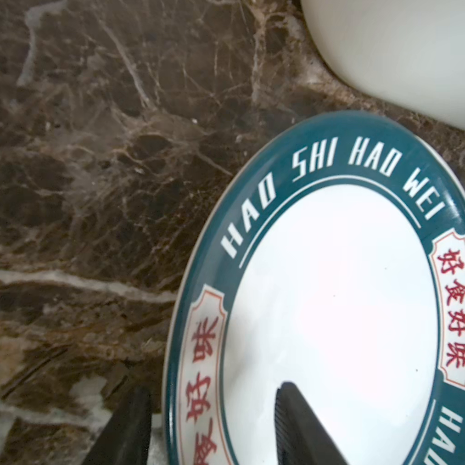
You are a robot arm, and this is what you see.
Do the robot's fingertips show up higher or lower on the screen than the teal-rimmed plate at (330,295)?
The robot's fingertips are lower in the 2D image.
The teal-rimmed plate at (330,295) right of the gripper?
yes
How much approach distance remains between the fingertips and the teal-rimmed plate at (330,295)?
Looks like 0.046m.
